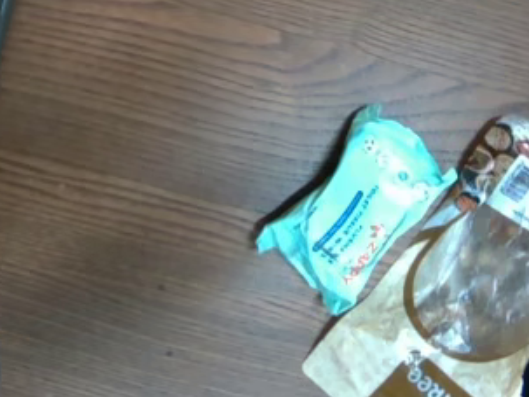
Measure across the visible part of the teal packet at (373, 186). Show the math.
Actual span: about 11.5 cm
Endpoints: (303, 273), (415, 135)
Apparent span = sqrt((415 - 303)^2 + (273 - 135)^2) = 178 px
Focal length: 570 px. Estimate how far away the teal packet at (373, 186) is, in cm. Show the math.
Depth = focal length * actual span / apparent span = 570 * 11.5 / 178 = 36.8 cm
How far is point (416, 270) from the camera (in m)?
0.382
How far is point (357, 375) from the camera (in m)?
0.367
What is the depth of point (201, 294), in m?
0.379
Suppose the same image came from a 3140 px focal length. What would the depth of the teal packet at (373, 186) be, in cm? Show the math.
Depth = focal length * actual span / apparent span = 3140 * 11.5 / 178 = 202.9 cm
